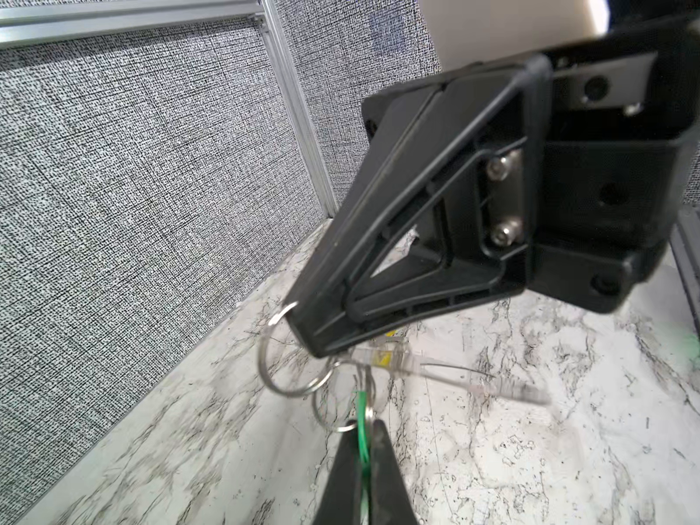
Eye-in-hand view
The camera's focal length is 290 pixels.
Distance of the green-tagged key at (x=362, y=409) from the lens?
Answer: 0.091 m
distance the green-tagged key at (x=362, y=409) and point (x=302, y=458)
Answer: 0.315 m
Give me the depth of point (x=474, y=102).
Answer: 0.075 m
